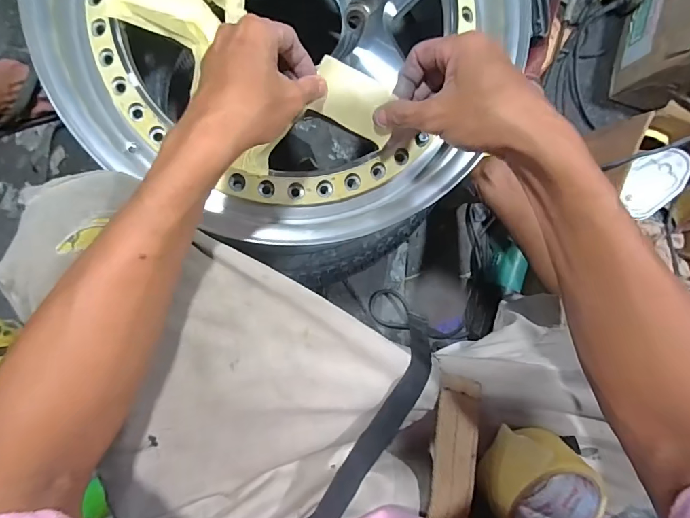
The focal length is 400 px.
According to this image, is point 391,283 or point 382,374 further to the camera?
point 391,283

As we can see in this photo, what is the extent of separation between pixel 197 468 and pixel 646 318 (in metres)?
0.33

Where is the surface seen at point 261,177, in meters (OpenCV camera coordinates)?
(-0.080, -0.077, 0.377)

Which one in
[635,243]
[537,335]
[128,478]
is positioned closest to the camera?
[635,243]

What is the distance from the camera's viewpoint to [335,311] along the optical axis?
0.34 metres

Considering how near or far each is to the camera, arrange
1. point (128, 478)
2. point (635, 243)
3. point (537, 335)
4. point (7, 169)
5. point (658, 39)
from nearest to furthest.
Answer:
1. point (635, 243)
2. point (128, 478)
3. point (537, 335)
4. point (7, 169)
5. point (658, 39)

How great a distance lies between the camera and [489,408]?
0.38 meters

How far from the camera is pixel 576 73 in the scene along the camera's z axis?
823 millimetres

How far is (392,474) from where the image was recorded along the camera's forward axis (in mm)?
336

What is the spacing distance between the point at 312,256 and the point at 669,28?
76.4cm

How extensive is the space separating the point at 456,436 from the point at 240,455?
0.595ft

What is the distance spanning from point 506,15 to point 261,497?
0.52m

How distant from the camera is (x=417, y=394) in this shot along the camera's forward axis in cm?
34.9

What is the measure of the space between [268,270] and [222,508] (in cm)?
19.9

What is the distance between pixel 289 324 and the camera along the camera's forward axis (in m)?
0.33

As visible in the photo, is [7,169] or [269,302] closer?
[269,302]

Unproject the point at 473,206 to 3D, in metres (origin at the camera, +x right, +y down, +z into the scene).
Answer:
(0.243, -0.101, 0.791)

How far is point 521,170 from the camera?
0.951 ft

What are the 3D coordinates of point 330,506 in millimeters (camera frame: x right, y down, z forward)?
(-12, 190, 310)

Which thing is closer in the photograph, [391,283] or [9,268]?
[9,268]

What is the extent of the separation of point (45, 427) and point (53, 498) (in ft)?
0.14

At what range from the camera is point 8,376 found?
20.6 cm

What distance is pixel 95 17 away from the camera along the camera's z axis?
361 mm
